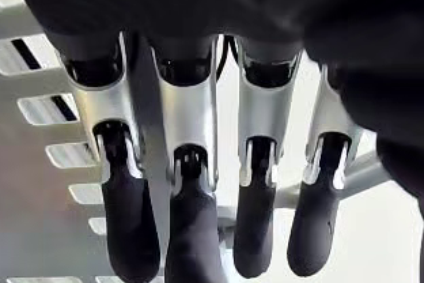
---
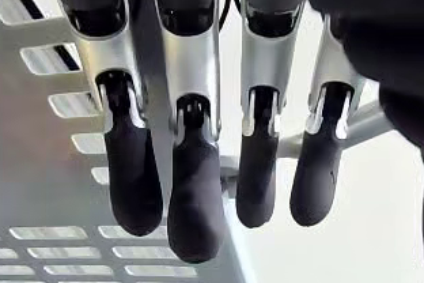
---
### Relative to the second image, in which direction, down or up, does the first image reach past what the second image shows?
up

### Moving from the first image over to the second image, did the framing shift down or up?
down

